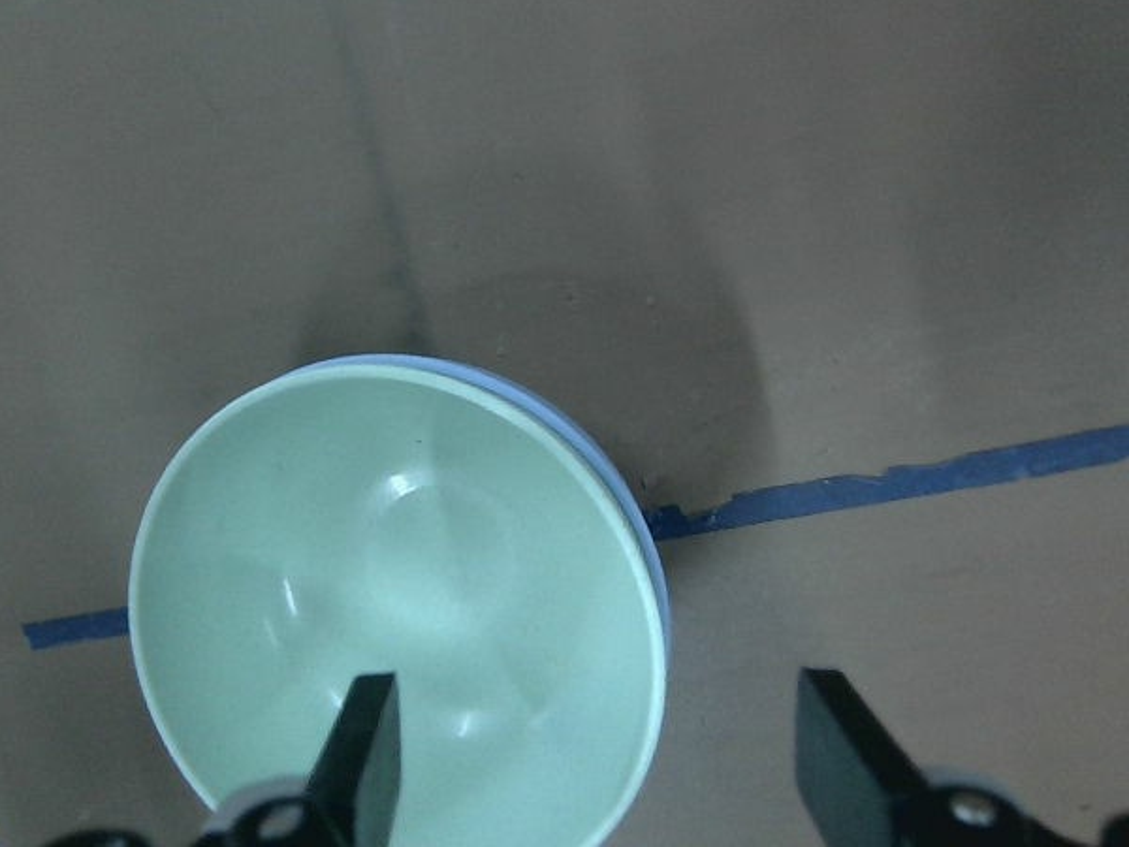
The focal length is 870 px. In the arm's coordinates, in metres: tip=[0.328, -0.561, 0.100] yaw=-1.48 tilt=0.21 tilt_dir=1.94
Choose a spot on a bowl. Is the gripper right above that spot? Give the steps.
Bowl: at (382, 512)
Spot straight below the gripper: (625, 606)
Error right in the picture ≈ -0.077 m
Error up in the picture ≈ 0.009 m
Picture right, in the arm's axes = (cos(yaw), sin(yaw)) = (cos(-1.48), sin(-1.48)) = (0.091, -0.996)
Picture up, in the arm's axes = (-sin(yaw), cos(yaw)) = (0.996, 0.091)
Move = error right × picture right + error up × picture up = -0.077 × (0.091, -0.996) + 0.009 × (0.996, 0.091) = (0.002, 0.078) m
New position = tip + move = (0.328, -0.561) + (0.002, 0.078) = (0.330, -0.483) m
Distance to move = √(0.002² + 0.078²) = 0.078 m
Lined up (within 0.02 m)? 0.078 ≥ 0.02, so no
